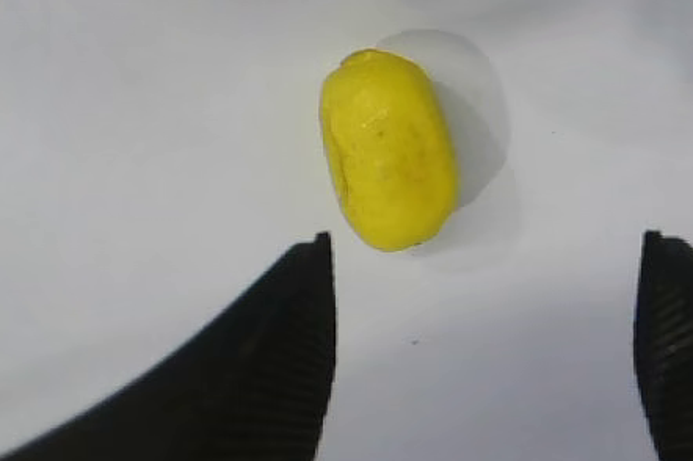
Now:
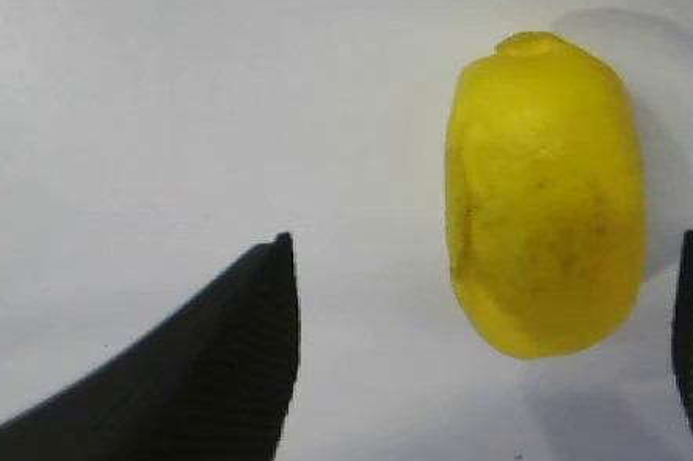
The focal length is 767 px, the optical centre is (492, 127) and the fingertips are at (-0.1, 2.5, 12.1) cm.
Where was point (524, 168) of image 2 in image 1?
[369, 125]
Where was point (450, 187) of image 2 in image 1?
[327, 149]
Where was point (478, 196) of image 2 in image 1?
[346, 149]
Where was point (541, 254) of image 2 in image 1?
[390, 174]
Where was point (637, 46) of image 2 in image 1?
[431, 49]
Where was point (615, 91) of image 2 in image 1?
[417, 74]
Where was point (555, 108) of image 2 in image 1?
[381, 88]
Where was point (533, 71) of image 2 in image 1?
[364, 70]
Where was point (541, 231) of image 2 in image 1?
[387, 160]
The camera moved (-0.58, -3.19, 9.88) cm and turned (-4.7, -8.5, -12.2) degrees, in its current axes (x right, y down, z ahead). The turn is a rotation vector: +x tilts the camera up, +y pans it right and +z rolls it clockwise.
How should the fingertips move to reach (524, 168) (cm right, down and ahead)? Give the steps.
Same point in image 1: (369, 125)
Lens distortion: small
Corrected for the turn = (369, 125) rotated by (4.7, 8.5, 12.2) degrees = (493, 49)
Disparity in y = 49 - 168 = -119 px
Pixels from centre = 49 - 127 = -78 px
Depth = (focal length * move down - pixels from centre * move ahead) / disparity = (767 * (-3.19) - (-78) * 9.88) / (-119) = (-2446.73 - (-770.64)) / (-119) = -1676.09 / (-119) = 14.1 cm
Right of the camera = (x - centre x) * depth / focal length = (524 - 492) * 14.1 / 767 = 0.6 cm
Down from the camera = (y - centre y) * depth / focal length = (168 - 127) * 14.1 / 767 = 0.8 cm
From the fingertips = (right, down, depth) - fingertips = (0.6, 0.8, 14.1) - (-0.1, 2.5, 12.1) = (0.7, -1.7, 2.0) cm
Between the fingers? no
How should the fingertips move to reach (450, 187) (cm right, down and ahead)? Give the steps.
Same point in image 1: (327, 149)
Lens distortion: small
Corrected for the turn = (327, 149) rotated by (4.7, 8.5, 12.2) degrees = (448, 64)
Disparity in y = 64 - 187 = -123 px
Pixels from centre = 64 - 127 = -63 px
Depth = (focal length * move down - pixels from centre * move ahead) / disparity = (767 * (-3.19) - (-63) * 9.88) / (-123) = (-2446.73 - (-622.44)) / (-123) = -1824.29 / (-123) = 14.8 cm
Right of the camera = (x - centre x) * depth / focal length = (450 - 492) * 14.8 / 767 = -0.8 cm
Down from the camera = (y - centre y) * depth / focal length = (187 - 127) * 14.8 / 767 = 1.2 cm
From the fingertips = (right, down, depth) - fingertips = (-0.8, 1.2, 14.8) - (-0.1, 2.5, 12.1) = (-0.7, -1.3, 2.7) cm
Between the fingers? no
